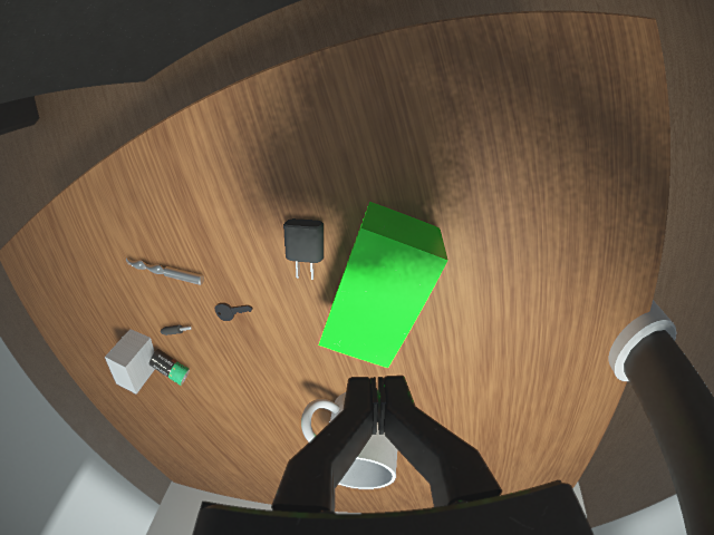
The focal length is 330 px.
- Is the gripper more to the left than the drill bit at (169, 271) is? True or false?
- false
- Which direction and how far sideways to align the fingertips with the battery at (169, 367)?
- left by 23.9cm
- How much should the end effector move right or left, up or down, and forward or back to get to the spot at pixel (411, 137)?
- right by 3.3cm; up by 9.8cm; forward by 13.2cm
